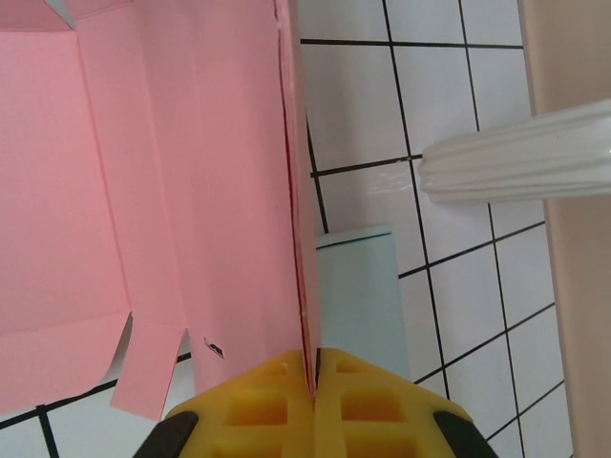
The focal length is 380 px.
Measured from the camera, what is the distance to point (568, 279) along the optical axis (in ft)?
1.493

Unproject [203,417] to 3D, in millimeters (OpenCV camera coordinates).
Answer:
(-17, 31, 62)

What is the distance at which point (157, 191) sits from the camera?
0.634 ft

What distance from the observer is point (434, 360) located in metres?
0.351

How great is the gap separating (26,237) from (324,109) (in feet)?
0.691

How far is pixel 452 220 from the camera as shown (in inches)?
14.25

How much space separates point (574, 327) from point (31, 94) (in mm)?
576

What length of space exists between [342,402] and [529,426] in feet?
1.555

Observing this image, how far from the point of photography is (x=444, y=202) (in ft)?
1.109

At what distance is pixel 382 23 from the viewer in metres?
0.319

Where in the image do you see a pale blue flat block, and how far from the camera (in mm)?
[361,295], 256 mm

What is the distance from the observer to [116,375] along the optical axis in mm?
220

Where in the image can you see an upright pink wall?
(291,191)

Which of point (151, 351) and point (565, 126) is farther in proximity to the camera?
point (565, 126)

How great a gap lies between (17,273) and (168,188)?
88 millimetres

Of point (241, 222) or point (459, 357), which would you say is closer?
point (241, 222)

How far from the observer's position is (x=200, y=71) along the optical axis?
13.4 centimetres

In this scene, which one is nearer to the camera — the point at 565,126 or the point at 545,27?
the point at 565,126

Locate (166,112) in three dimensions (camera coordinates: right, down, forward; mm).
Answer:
(-61, -53, 166)
